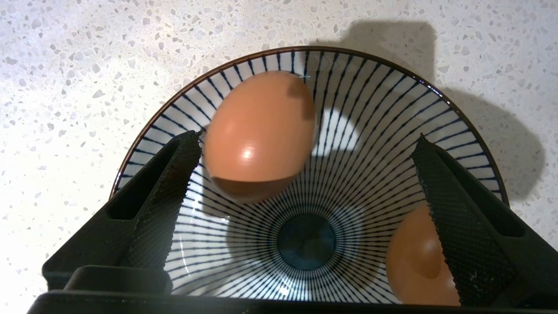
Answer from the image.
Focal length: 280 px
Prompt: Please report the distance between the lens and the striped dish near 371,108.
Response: About 5.7 inches from the camera.

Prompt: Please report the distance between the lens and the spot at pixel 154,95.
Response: About 5.9 inches from the camera.

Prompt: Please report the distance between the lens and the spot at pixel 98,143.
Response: About 5.9 inches from the camera.

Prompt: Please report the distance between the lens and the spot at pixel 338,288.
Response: About 6.0 inches from the camera.

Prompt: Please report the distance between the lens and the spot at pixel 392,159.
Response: About 5.8 inches from the camera.

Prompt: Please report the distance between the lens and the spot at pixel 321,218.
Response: About 6.0 inches from the camera.

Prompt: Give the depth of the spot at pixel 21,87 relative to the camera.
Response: The camera is 5.9 inches from the spot at pixel 21,87.

